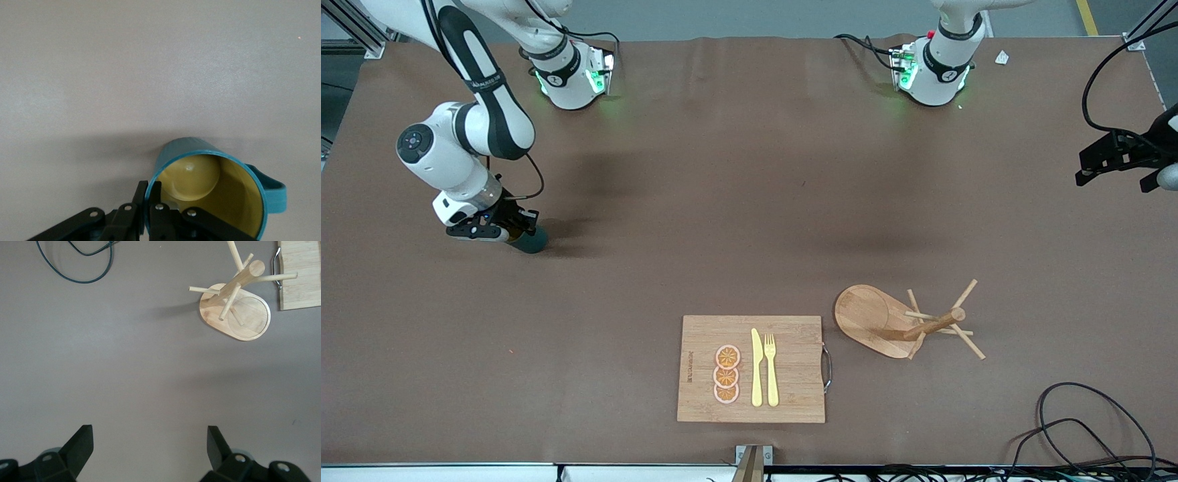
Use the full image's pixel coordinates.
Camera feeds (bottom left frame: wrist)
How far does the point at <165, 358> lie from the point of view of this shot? 60.5 centimetres.
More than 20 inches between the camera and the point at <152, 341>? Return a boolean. True
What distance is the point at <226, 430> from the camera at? 63.2 centimetres.
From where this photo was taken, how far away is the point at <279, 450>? 63.9 centimetres.
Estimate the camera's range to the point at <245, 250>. 56.4 centimetres.
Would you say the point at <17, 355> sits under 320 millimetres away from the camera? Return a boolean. False
